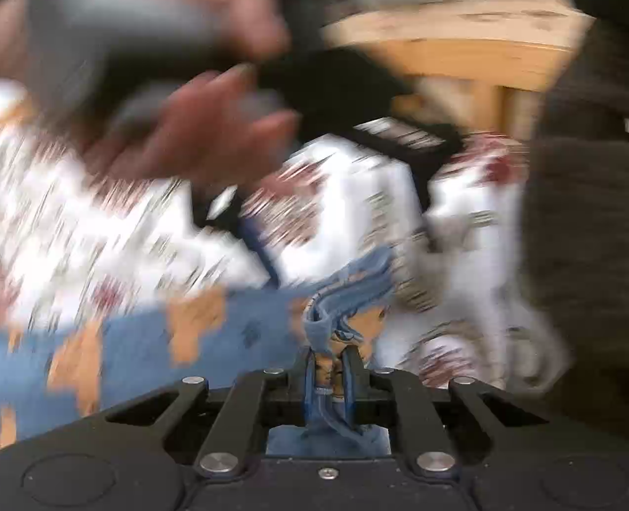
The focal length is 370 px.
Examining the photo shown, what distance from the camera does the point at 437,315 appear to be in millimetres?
195

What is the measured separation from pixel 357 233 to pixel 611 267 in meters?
0.215

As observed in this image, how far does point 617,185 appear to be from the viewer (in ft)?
0.377

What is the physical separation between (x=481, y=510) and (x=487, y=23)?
496 mm

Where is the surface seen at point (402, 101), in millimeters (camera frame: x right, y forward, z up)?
(41, 160, 73)

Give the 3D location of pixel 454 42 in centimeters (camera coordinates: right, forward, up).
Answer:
(18.4, 40.9, 28.6)

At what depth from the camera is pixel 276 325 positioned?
0.744 ft

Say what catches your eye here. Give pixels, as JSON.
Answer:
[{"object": "pants", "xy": [349, 302]}]

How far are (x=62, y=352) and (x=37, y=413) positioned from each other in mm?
54

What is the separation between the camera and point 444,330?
18.4 centimetres

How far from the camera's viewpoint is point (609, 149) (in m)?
0.128

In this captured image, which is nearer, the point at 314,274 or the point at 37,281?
the point at 314,274

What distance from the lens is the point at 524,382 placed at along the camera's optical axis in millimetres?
142

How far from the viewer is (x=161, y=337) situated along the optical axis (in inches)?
8.89

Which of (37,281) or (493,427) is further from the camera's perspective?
(37,281)

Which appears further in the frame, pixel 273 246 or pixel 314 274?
pixel 273 246

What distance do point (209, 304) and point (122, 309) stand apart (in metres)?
0.112

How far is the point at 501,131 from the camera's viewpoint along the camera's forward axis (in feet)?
1.248
